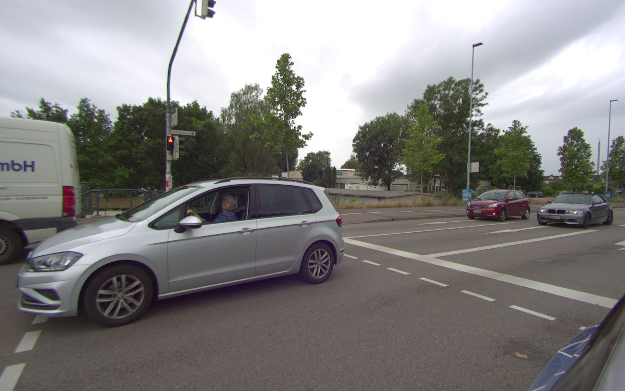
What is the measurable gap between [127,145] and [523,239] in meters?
37.2

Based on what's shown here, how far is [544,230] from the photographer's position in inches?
464

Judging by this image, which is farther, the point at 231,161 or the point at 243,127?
the point at 231,161

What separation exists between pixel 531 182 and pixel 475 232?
82.2 m

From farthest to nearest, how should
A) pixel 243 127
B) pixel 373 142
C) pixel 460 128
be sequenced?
pixel 373 142
pixel 460 128
pixel 243 127

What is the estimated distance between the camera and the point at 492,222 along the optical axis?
563 inches

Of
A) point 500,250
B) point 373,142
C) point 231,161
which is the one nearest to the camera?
point 500,250

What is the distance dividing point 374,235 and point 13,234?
8502 mm

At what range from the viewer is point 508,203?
51.9ft

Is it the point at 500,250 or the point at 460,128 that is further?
the point at 460,128

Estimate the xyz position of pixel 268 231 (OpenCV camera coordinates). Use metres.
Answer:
(-0.54, 0.52, 4.40)

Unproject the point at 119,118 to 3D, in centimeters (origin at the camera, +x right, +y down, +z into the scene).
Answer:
(-2186, -813, 3742)

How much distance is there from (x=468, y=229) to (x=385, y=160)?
4250cm

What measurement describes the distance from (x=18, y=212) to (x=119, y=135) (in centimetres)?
3602

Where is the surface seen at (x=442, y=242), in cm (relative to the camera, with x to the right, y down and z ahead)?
(370, 136, 893)

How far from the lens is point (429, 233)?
1080 centimetres

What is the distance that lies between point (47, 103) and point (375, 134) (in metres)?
41.1

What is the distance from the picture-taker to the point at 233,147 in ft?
151

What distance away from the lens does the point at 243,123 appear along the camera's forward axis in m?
40.7

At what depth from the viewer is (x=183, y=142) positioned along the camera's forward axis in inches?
1479

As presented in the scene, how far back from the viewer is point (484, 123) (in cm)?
4517

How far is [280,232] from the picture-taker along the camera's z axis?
450cm

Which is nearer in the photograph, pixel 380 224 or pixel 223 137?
pixel 380 224
